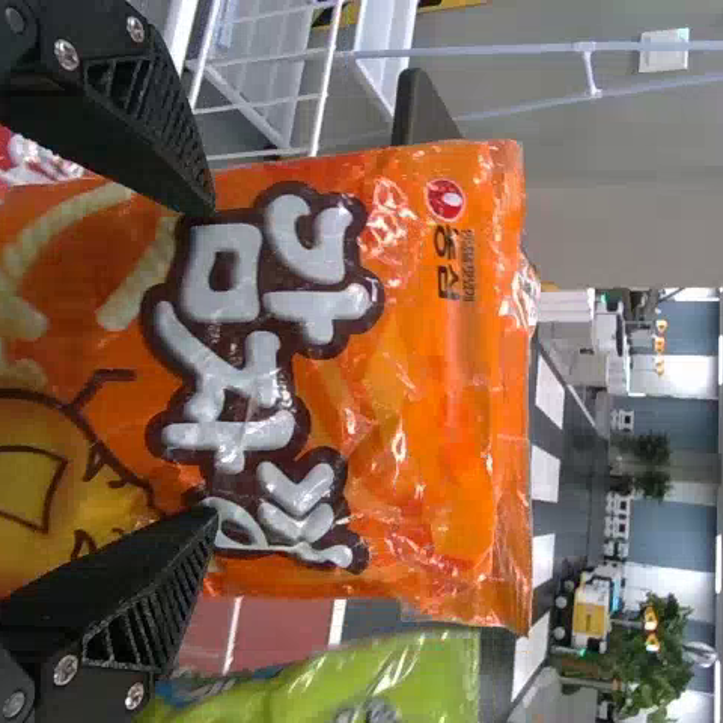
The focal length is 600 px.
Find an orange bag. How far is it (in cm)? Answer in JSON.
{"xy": [428, 407], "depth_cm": 18.7}
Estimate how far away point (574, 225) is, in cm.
179.1
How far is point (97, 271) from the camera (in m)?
0.174
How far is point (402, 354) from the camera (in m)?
0.184
